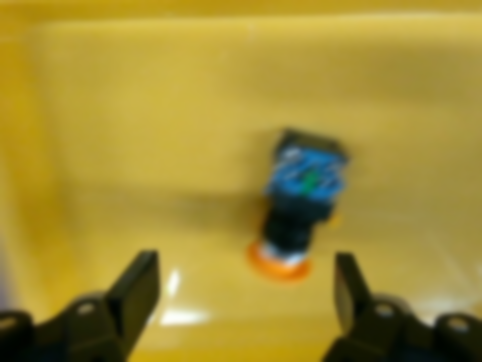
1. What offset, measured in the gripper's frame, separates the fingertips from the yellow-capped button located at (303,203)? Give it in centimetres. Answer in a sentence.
Shift 3 cm right, 2 cm up and 3 cm forward.
